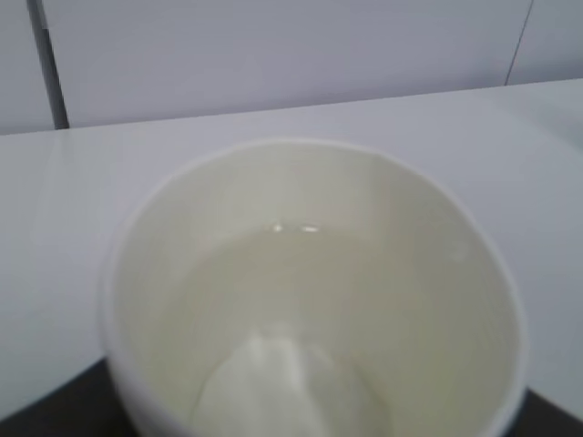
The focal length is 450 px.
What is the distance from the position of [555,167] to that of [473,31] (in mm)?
158

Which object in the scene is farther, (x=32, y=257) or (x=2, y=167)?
(x=2, y=167)

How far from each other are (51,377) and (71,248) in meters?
0.068

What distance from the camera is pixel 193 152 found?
282mm

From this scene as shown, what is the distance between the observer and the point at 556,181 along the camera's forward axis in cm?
28.2

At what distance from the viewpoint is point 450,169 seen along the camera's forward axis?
0.285 meters

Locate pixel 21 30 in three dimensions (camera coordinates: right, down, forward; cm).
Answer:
(-15.5, -10.0, 26.0)

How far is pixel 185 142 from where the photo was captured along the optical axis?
293mm

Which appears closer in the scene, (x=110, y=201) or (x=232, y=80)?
(x=110, y=201)

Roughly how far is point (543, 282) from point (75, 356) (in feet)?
0.636

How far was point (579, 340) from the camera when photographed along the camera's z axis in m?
0.177

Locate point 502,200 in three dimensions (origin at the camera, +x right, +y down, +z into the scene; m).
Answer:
(0.121, -0.002, 0.259)

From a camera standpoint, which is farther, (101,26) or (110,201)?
(101,26)

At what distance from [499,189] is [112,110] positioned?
0.255m

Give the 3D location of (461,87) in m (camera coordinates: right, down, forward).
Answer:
(0.159, -0.108, 0.422)

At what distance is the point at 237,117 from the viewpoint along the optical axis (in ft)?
1.081

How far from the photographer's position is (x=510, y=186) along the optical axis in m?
0.273

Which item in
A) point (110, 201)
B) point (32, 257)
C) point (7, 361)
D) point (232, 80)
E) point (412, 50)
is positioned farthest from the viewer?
point (412, 50)

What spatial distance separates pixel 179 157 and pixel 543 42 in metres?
0.367

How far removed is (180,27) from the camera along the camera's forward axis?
0.964 ft

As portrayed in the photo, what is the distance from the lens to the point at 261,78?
1.106 ft

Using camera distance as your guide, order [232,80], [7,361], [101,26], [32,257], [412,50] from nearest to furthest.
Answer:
[7,361] → [32,257] → [101,26] → [232,80] → [412,50]

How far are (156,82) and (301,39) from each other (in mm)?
109
